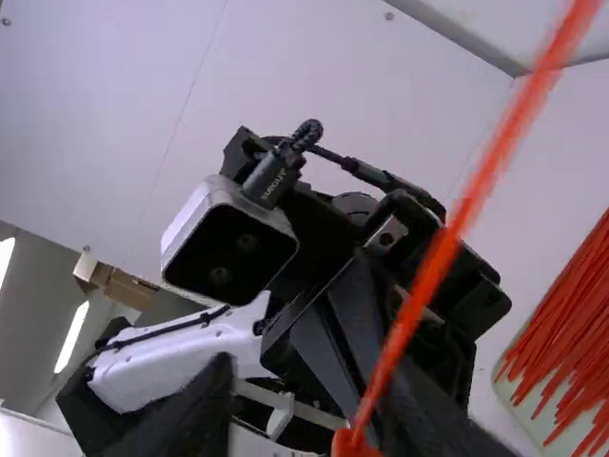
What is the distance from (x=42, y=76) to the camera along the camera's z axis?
0.740 m

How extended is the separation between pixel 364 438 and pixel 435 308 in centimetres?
6.7

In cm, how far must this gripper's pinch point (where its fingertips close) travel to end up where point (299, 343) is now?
5.8

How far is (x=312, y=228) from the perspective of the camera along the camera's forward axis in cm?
16.9

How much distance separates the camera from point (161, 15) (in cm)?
71.7

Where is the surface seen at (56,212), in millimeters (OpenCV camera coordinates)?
(-553, -45, 820)

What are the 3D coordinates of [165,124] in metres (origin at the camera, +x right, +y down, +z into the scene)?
(-0.293, -0.226, 0.773)

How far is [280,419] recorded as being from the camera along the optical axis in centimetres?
117.4

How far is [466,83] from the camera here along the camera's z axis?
30.88 inches

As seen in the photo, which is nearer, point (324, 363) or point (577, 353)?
point (324, 363)

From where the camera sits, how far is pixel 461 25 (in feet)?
2.436

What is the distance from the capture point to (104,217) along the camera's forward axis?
32.48 inches

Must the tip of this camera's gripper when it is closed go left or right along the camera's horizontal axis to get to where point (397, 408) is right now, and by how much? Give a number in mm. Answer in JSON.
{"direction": "right", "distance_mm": 19}

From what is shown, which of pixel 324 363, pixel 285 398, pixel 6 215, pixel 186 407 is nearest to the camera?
pixel 186 407

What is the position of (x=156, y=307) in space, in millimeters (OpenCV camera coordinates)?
(-697, 346, 1737)

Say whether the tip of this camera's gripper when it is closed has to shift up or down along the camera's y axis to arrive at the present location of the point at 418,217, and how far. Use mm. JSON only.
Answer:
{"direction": "up", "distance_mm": 41}

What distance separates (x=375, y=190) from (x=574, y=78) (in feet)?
1.311

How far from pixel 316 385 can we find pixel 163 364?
0.619ft

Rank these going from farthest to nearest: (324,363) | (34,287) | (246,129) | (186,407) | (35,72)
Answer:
1. (34,287)
2. (35,72)
3. (246,129)
4. (324,363)
5. (186,407)

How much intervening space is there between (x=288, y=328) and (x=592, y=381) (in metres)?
0.396

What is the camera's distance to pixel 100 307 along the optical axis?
365.4 centimetres

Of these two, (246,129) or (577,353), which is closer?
(246,129)

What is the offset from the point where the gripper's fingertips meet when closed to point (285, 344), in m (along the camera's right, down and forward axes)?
(-0.009, 0.015, 0.071)

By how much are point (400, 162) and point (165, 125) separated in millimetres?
507

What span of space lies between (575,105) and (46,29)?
0.961 m

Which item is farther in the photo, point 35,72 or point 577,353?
point 35,72

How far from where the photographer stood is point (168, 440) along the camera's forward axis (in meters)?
0.056
